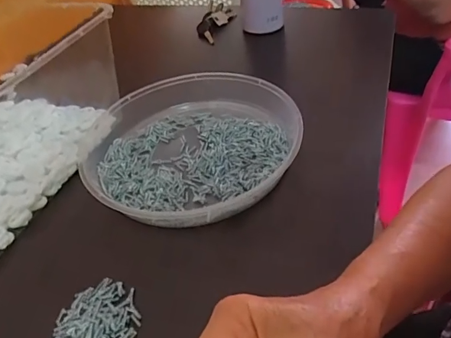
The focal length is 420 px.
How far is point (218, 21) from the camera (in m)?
0.728
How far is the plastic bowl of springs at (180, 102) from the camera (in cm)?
46.2
